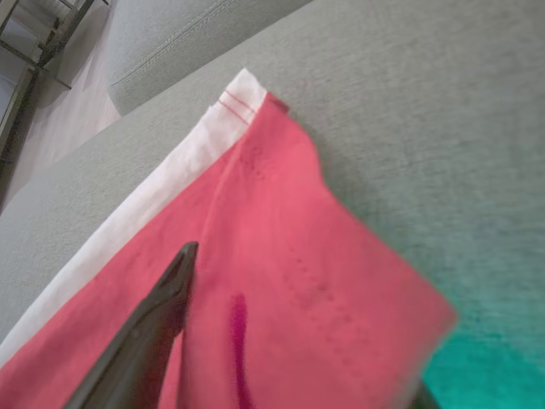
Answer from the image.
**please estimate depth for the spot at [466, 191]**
0.077 metres.

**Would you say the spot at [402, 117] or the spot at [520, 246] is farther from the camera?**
The spot at [402, 117].

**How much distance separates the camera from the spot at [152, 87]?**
0.385 metres.

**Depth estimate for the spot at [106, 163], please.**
0.207 metres.

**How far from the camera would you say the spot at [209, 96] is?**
0.164 metres.

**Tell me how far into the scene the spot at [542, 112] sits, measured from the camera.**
0.076 metres.

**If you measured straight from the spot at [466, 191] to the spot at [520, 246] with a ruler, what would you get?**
0.018 metres.

